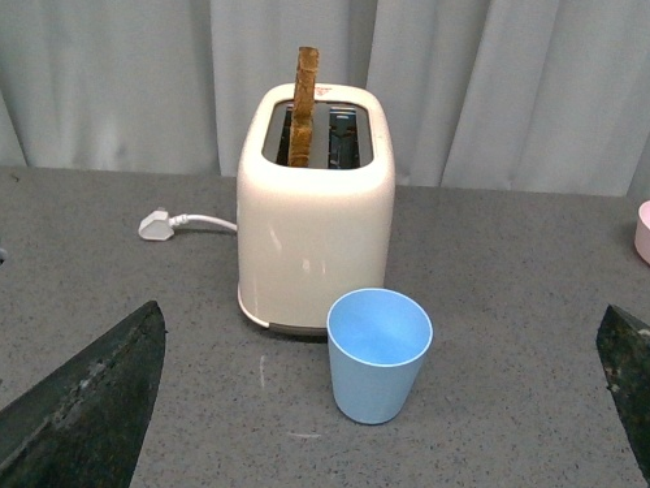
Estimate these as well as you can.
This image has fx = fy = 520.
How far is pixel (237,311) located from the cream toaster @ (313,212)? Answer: 0.16 meters.
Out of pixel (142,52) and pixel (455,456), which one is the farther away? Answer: Pixel (142,52).
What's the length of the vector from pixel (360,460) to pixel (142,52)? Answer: 0.52 meters.
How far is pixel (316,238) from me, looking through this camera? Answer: 0.40 meters.
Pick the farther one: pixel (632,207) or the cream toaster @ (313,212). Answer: Pixel (632,207).
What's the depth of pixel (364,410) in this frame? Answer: 0.39 meters.
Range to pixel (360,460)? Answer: 0.38 meters.
